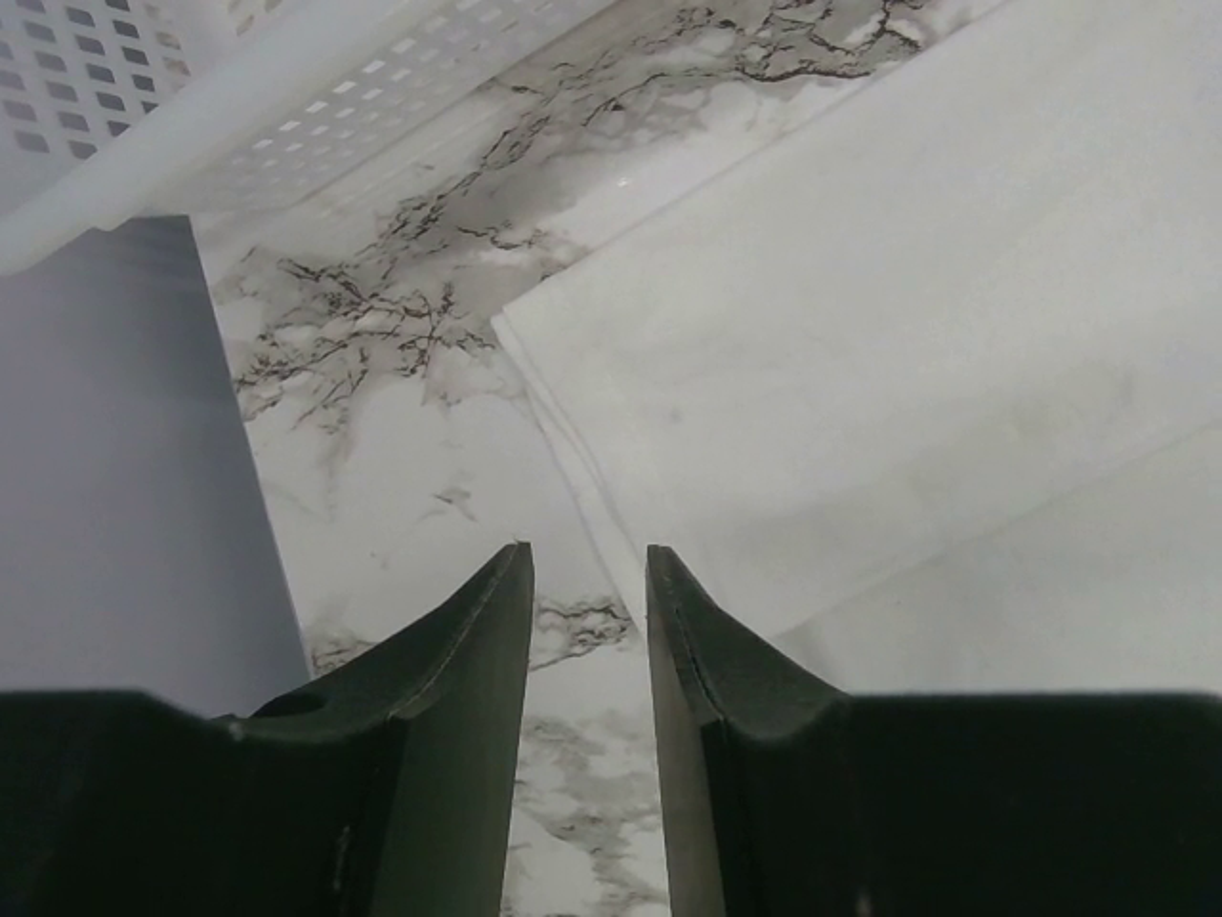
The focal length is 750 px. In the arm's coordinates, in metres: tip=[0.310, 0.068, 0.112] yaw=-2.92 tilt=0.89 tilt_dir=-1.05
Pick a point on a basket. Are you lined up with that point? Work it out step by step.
Basket: pixel (134, 144)
Going straight down, the gripper lands at: (698, 516)
Gap right in the picture: about -0.104 m
Gap up in the picture: about 0.092 m
Picture right, in the arm's axes = (cos(yaw), sin(yaw)) = (cos(-2.92), sin(-2.92)) = (-0.976, -0.220)
Picture up, in the arm's axes = (-sin(yaw), cos(yaw)) = (0.220, -0.976)
Move = gap right * picture right + gap up * picture up = -0.104 * (-0.976, -0.220) + 0.092 * (0.220, -0.976) = (0.122, -0.067) m
Target = tip + move = (0.310, 0.068) + (0.122, -0.067) = (0.432, 0.001) m
Length of the move = sqrt(0.122^2 + (-0.067)^2) = 0.139 m
Lined up (within 0.02 m)? 0.139 >= 0.02, so no
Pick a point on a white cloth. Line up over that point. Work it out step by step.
White cloth: pixel (842, 381)
Going straight down, the gripper lands at: (698, 516)
Gap right in the picture: about 0.044 m
Gap up in the picture: about 0.041 m
Picture right, in the arm's axes = (cos(yaw), sin(yaw)) = (cos(-2.92), sin(-2.92)) = (-0.976, -0.220)
Picture up, in the arm's axes = (-sin(yaw), cos(yaw)) = (0.220, -0.976)
Move = gap right * picture right + gap up * picture up = 0.044 * (-0.976, -0.220) + 0.041 * (0.220, -0.976) = (-0.034, -0.050) m
Target = tip + move = (0.310, 0.068) + (-0.034, -0.050) = (0.276, 0.018) m
Length of the move = sqrt((-0.034)^2 + (-0.050)^2) = 0.060 m
Lined up to begin with (within 0.02 m)? 0.060 >= 0.02, so no
